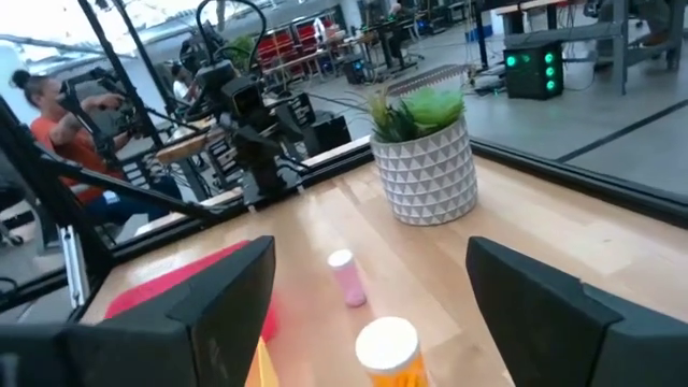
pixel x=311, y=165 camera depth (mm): 832
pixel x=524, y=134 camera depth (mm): 3040
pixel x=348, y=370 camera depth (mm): 312
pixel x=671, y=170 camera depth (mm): 1969
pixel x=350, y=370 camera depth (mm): 311
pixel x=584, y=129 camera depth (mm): 2777
